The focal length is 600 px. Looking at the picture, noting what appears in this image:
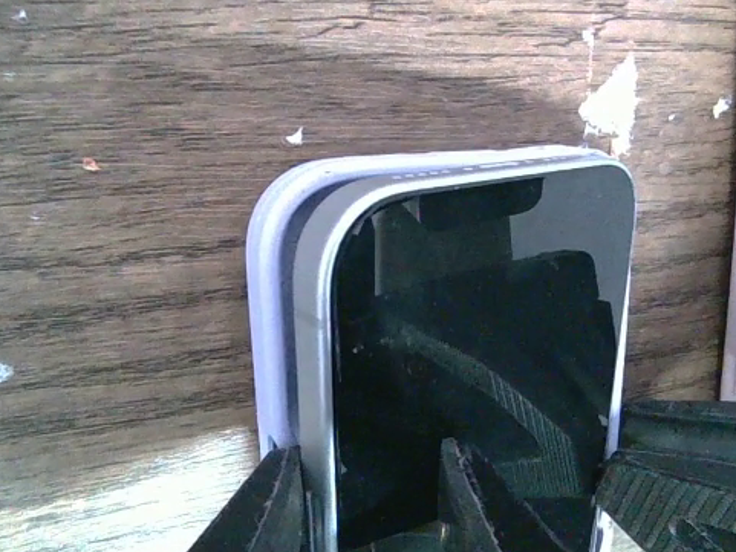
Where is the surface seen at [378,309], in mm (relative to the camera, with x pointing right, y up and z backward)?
(2, -5, -87)

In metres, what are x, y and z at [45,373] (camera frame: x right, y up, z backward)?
(-0.051, -0.016, -0.095)

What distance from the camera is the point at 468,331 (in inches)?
3.80

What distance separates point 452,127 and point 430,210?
0.030 meters

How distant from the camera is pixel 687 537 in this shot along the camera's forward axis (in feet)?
0.383

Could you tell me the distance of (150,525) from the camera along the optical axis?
108 mm

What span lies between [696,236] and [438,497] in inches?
3.52

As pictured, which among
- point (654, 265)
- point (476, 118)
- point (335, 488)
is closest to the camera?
point (335, 488)

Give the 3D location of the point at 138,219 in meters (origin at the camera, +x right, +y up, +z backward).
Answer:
(-0.036, 0.009, -0.095)

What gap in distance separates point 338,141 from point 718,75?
8.9 cm

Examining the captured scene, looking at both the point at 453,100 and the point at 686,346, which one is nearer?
the point at 453,100

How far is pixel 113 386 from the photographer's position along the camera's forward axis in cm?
10.0

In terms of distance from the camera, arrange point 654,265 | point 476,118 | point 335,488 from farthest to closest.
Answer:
1. point 654,265
2. point 476,118
3. point 335,488

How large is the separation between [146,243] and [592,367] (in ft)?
0.274

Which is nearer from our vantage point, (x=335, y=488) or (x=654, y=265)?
(x=335, y=488)

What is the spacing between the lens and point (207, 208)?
9.8 centimetres

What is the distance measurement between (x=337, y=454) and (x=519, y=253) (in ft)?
0.141

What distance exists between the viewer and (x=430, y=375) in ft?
0.310

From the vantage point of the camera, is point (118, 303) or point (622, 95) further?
point (622, 95)

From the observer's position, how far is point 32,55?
0.276ft

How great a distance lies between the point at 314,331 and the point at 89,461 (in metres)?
0.049

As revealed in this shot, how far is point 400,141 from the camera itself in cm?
10.7

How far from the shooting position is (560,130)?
0.390ft
